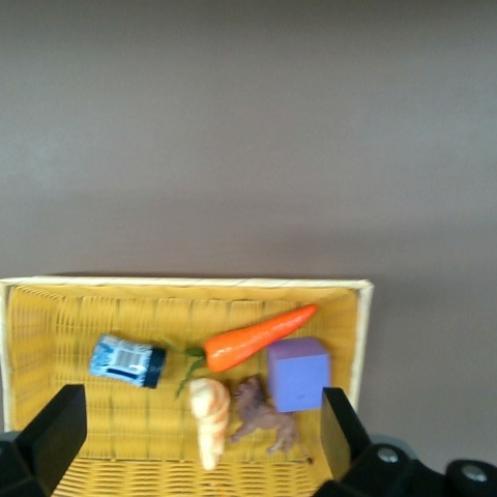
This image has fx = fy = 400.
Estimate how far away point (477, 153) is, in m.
0.480
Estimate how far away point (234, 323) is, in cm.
48.8
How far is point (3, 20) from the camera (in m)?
0.433
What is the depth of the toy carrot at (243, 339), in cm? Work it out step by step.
Real size ≈ 16.4 cm
Edges: (190, 368), (313, 304)
Size in pixels = √((313 - 190)² + (368 - 304)²) = 139 px
Distance = focal length · real size / size in pixels = 400 · 16.4 / 139 = 47.2 cm
